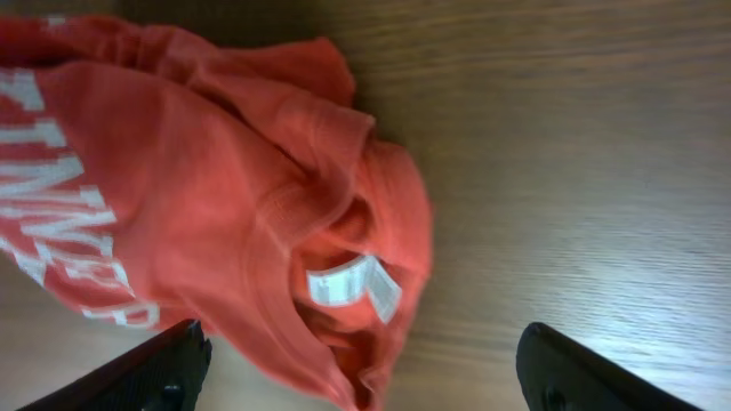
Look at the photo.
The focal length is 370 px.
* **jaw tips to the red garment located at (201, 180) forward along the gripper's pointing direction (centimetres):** 6.8
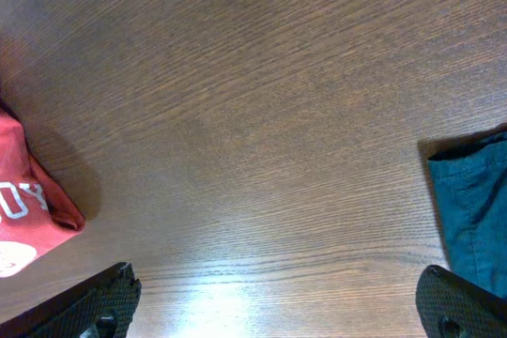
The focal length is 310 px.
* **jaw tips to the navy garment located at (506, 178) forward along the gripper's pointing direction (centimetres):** 10.4
